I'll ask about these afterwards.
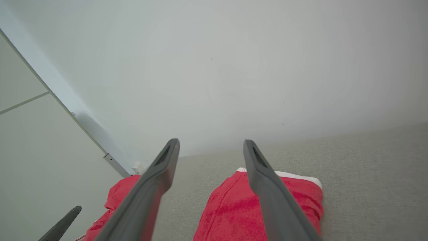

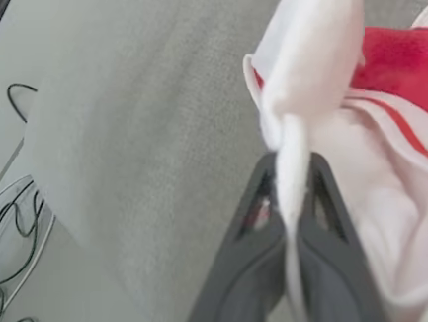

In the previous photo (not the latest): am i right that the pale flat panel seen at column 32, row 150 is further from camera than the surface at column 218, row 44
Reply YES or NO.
YES
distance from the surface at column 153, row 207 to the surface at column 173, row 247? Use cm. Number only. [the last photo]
3.4
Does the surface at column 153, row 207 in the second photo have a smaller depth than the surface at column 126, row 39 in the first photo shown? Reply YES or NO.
YES
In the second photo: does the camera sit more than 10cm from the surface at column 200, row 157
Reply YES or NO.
YES
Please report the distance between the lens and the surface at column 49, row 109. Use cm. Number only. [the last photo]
47.6
